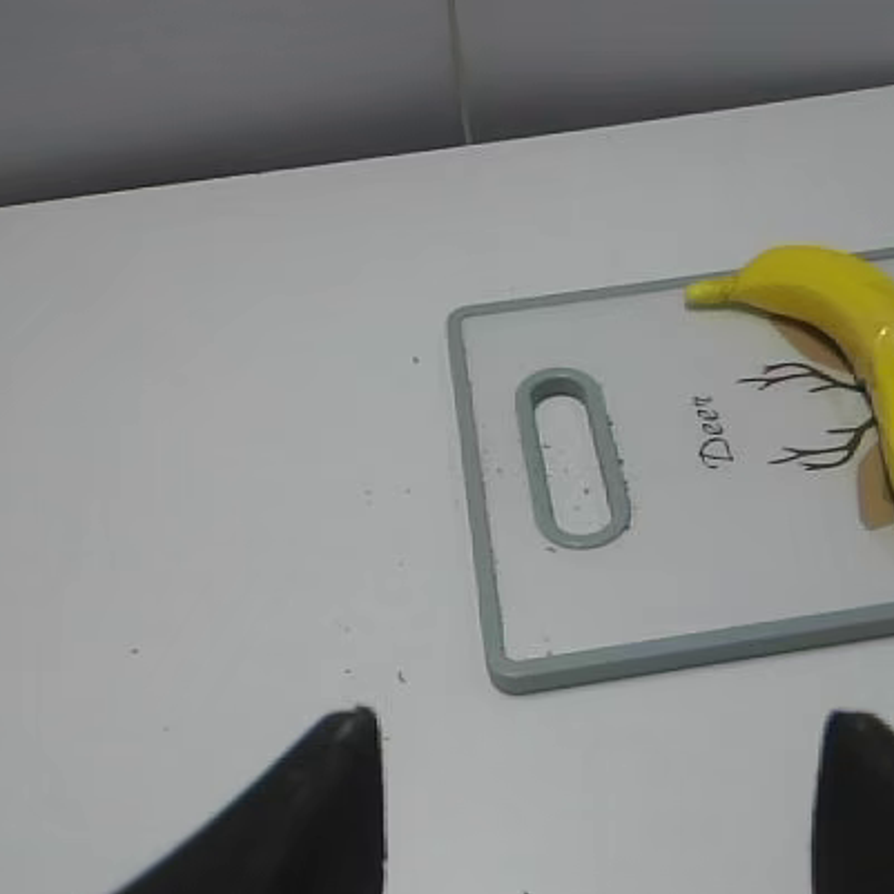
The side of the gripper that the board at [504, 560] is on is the left.
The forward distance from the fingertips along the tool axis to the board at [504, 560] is 12.2 inches.
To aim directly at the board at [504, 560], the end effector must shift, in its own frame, down.
